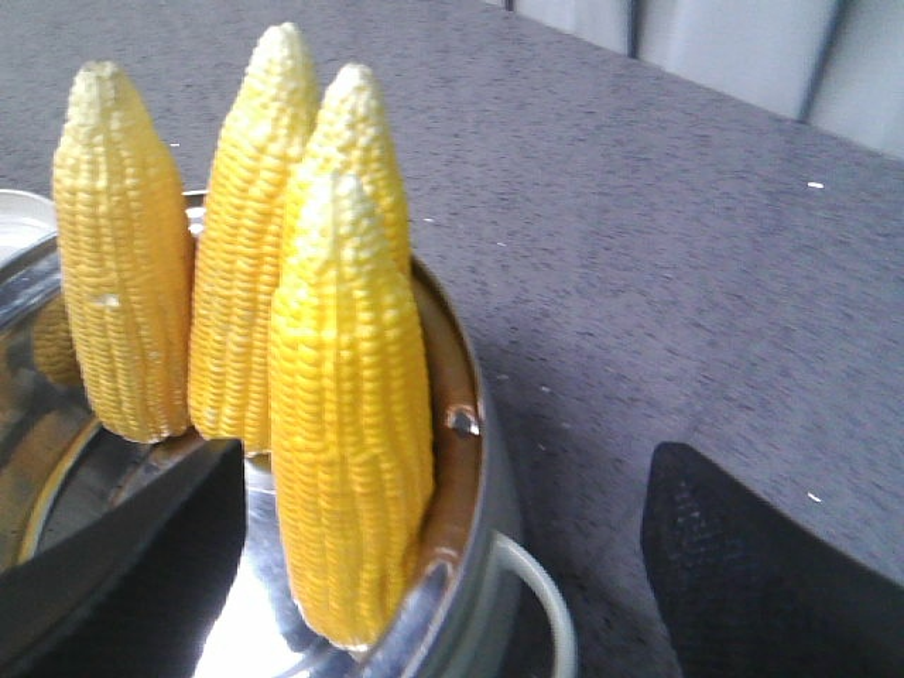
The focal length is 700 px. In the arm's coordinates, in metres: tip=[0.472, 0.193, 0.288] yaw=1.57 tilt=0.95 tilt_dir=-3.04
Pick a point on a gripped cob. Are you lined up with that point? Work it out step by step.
Gripped cob: at (117, 184)
Where the gripper would land, going straight down: (496, 616)
Gap right in the image ≈ -0.117 m
Gap up in the image ≈ 0.123 m
Image right, in the arm's axes = (cos(yaw), sin(yaw)) = (cos(1.57), sin(1.57)) = (0.001, 1.000)
Image up, in the arm's axes = (-sin(yaw), cos(yaw)) = (-1.000, 0.001)
Move = gap right × image right + gap up × image up = -0.117 × (0.001, 1.000) + 0.123 × (-1.000, 0.001) = (-0.123, -0.117) m
New position = tip + move = (0.472, 0.193) + (-0.123, -0.117) = (0.349, 0.076) m
Length of the move = √((-0.123)² + (-0.117)²) = 0.170 m
Lined up (within 0.02 m)? 0.170 ≥ 0.02, so no
